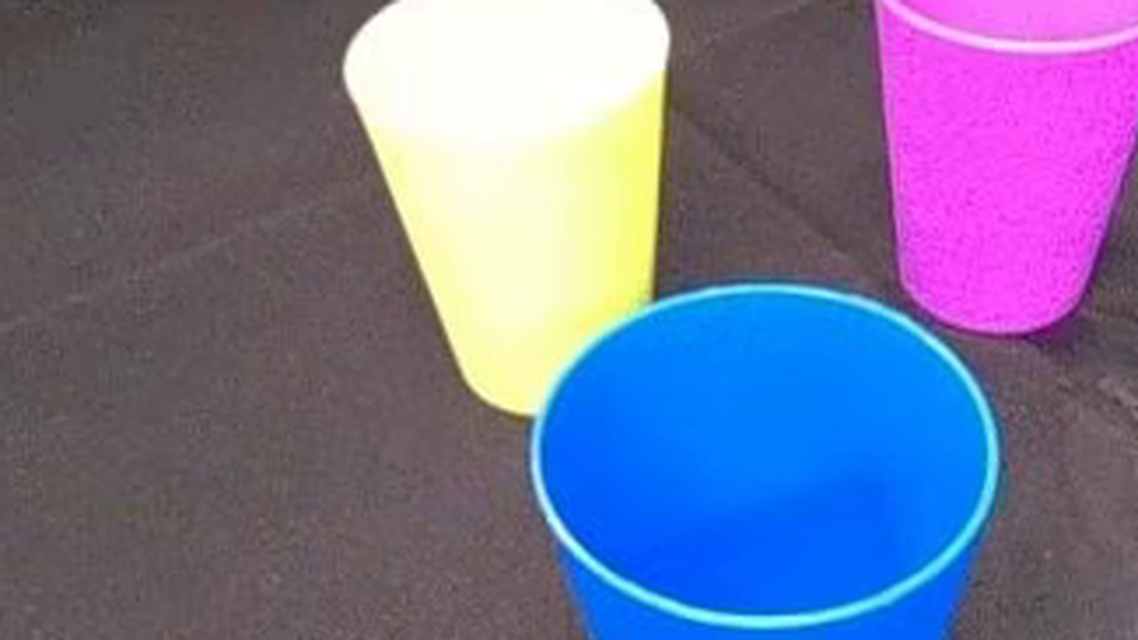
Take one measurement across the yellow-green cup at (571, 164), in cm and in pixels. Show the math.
Real size ≈ 5.5 cm
Edge pixels: (405, 230), (663, 129)
Apparent size = sqrt((663 - 405)^2 + (230 - 129)^2) = 277 px
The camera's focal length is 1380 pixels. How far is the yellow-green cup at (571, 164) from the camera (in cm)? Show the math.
Depth = focal length * real size / apparent size = 1380 * 5.5 / 277 = 27.4 cm
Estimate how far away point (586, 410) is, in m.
0.203
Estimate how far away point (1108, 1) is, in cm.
30.7
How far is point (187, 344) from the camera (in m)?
0.334
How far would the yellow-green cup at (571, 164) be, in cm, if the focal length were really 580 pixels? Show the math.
Depth = focal length * real size / apparent size = 580 * 5.5 / 277 = 11.5 cm
